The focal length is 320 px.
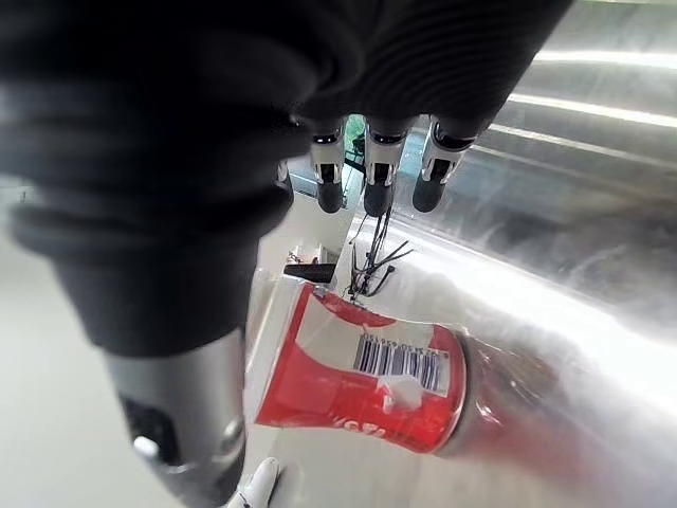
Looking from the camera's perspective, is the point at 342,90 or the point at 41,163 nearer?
the point at 41,163

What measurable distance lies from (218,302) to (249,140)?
30 millimetres

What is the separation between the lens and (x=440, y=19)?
0.203 ft

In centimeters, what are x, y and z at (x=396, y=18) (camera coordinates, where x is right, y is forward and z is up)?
(1.2, 6.0, 4.7)

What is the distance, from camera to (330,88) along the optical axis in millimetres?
66

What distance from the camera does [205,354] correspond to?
0.215 ft

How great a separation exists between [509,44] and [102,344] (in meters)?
0.103

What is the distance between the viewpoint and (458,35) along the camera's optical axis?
0.065 m

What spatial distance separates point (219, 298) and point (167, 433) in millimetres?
34

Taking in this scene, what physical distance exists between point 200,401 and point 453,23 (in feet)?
0.306

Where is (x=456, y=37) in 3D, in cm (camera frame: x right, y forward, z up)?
(2.6, 6.5, 4.7)

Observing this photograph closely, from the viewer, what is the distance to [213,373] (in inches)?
2.68

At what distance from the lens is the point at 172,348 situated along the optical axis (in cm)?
6.2

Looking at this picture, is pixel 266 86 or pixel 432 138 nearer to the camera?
pixel 266 86

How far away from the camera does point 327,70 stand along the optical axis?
0.060 metres

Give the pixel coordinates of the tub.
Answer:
(360,370)

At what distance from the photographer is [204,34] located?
4.2 cm

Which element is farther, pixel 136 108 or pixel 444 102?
pixel 444 102
